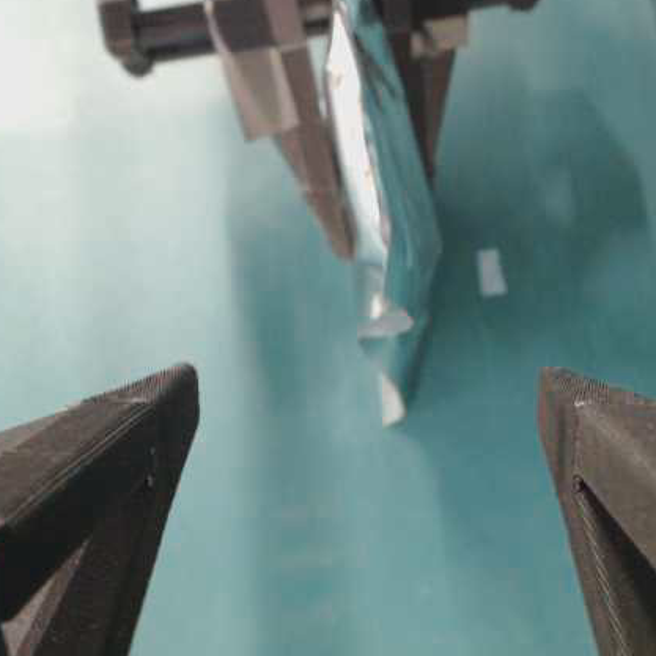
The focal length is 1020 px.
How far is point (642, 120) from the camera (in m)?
0.416
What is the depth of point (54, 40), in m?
0.432
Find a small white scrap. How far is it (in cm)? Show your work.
Location: (488, 258)
Endpoints: (487, 248), (494, 295)
Apparent size = sqrt((494 - 487)**2 + (295 - 248)**2) = 48 px
Actual size ~ 1.9 cm
Distance = focal length * actual size / apparent size = 1020 * 1.9 / 48 = 40.4 cm
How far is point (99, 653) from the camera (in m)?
0.120
